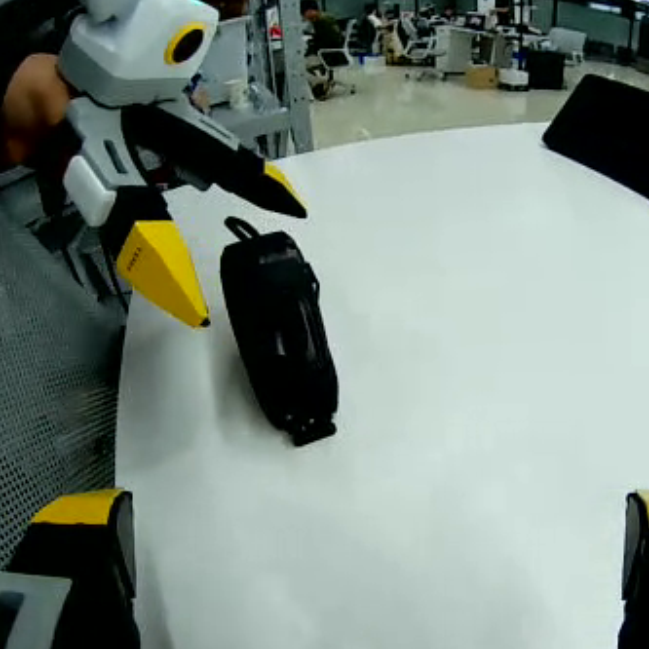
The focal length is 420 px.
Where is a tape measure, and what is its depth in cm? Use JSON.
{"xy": [279, 334], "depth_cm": 19.1}
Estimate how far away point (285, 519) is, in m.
0.177
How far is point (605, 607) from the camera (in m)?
0.125
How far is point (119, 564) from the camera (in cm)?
7.1
